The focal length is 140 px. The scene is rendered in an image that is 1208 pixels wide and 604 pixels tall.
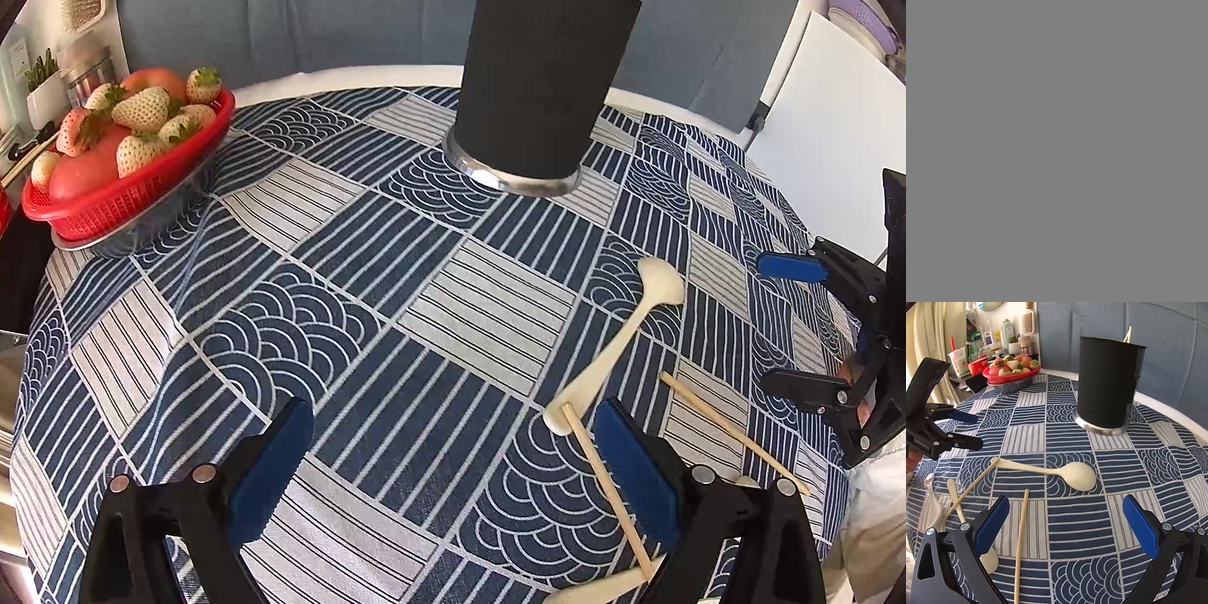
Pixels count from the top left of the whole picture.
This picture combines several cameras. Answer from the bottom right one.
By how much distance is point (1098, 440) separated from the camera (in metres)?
0.231

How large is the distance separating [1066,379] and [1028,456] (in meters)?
0.326

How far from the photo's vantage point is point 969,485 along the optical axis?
180mm

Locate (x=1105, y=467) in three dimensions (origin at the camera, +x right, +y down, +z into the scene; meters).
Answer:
(0.067, 0.021, 0.192)

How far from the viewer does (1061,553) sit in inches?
4.76

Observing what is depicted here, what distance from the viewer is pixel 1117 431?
236 mm

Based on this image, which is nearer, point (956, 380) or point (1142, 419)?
point (1142, 419)

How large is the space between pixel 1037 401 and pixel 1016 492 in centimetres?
23.3

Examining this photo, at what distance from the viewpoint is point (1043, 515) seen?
151 mm

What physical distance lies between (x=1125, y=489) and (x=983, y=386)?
1.797 ft

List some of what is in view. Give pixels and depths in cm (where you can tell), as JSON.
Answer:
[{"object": "smaller cream spoon", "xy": [952, 489], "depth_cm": 17.1}, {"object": "clear plastic spoon", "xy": [933, 499]}, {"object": "thin wooden chopstick", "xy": [1019, 543], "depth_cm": 12.8}, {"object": "large cream plastic spoon", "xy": [1048, 473], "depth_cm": 18.5}, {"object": "blue-and-white patterned tablecloth", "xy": [1169, 469], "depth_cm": 17.8}, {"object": "upright black cylindrical holder", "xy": [1108, 383], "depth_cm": 17.9}]

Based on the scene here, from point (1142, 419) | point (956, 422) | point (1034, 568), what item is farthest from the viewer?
point (956, 422)

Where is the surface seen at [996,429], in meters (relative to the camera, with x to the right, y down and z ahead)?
(-0.119, -0.046, 0.263)

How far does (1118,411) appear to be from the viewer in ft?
0.687

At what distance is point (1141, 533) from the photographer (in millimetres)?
69

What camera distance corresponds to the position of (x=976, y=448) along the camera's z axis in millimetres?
169

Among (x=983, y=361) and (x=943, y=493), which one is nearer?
(x=943, y=493)

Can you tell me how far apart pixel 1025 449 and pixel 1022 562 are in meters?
0.161
